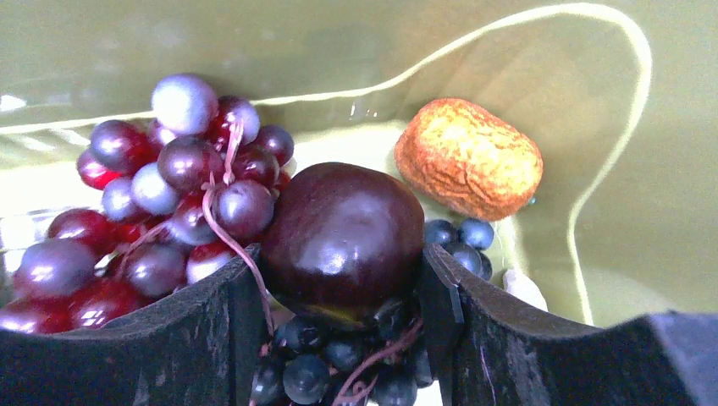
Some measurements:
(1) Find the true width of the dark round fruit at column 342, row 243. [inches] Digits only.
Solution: 2.1
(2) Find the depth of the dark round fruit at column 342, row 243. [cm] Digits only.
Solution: 11.9
